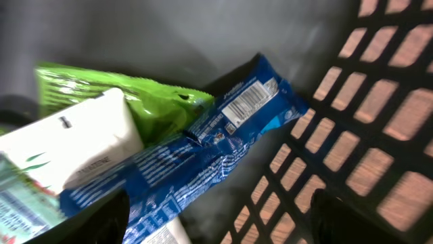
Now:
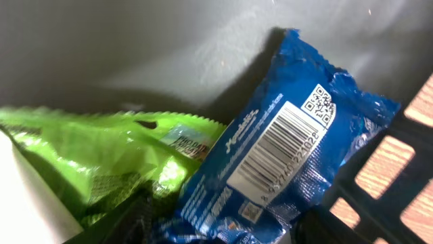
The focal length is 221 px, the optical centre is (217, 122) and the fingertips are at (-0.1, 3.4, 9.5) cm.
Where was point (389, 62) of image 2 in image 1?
[309, 70]
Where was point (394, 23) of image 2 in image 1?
[310, 49]
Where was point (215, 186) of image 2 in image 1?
[214, 112]
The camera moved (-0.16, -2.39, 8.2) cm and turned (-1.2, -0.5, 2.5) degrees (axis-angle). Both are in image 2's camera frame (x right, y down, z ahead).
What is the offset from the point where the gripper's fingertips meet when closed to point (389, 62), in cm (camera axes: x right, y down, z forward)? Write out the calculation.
Match in image 1: (309, 70)
Lens distortion: small
With the camera's turn undone = (309, 70) rotated by (1.2, 0.5, -2.5) degrees = (309, 61)
Shift in x = 309 - 389 = -80 px
Pixels from centre = 309 - 217 = 92 px
Depth = (focal length * move right - pixels from centre * move ahead) / shift = (221 * (-0.16) - 92 * 8.2) / (-80) = (-35.36 - 754.4) / (-80) = -789.76 / (-80) = 9.9 cm
Right of the camera = (x - centre x) * depth / focal length = (389 - 217) * 9.9 / 221 = 7.7 cm
Down from the camera = (y - centre y) * depth / focal length = (62 - 122) * 9.9 / 221 = -2.7 cm
Offset = (right, down, depth) - fingertips = (7.7, -2.7, 9.9) - (-0.1, 3.4, 9.5) = (7.8, -6.1, 0.4) cm
If I closed now, would that point be between the fingertips? no
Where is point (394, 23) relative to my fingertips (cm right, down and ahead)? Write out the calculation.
Match in image 1: (310, 49)
Lens distortion: small
With the camera's turn undone = (310, 49) rotated by (1.2, 0.5, -2.5) degrees = (310, 39)
Shift in x = 310 - 394 = -84 px
Pixels from centre = 310 - 217 = 93 px
Depth = (focal length * move right - pixels from centre * move ahead) / shift = (221 * (-0.16) - 93 * 8.2) / (-84) = (-35.36 - 762.6) / (-84) = -797.96 / (-84) = 9.5 cm
Right of the camera = (x - centre x) * depth / focal length = (394 - 217) * 9.5 / 221 = 7.6 cm
Down from the camera = (y - centre y) * depth / focal length = (23 - 122) * 9.5 / 221 = -4.3 cm
Offset = (right, down, depth) - fingertips = (7.6, -4.3, 9.5) - (-0.1, 3.4, 9.5) = (7.7, -7.7, 0.0) cm
If I closed now, would that point be between the fingertips? no
